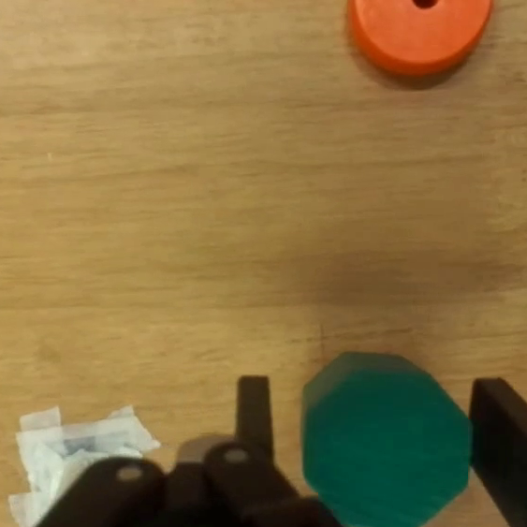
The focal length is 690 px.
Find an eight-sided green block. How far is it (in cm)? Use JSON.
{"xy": [387, 429], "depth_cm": 15.1}
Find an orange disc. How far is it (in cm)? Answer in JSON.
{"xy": [416, 36], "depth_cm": 18.0}
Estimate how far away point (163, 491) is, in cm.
11.7
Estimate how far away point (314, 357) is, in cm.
20.1
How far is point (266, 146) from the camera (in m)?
0.195
